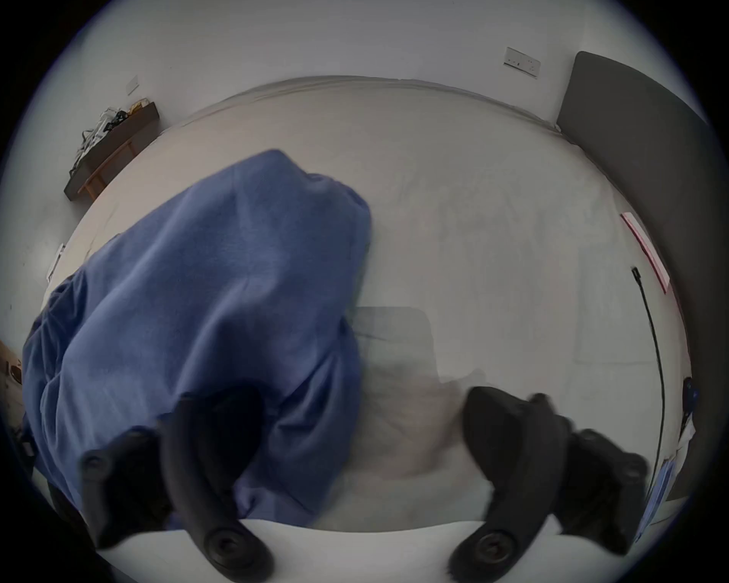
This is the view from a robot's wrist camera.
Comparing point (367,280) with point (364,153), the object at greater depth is point (364,153).
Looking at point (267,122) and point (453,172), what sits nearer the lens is point (453,172).
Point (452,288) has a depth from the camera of 5 inches.
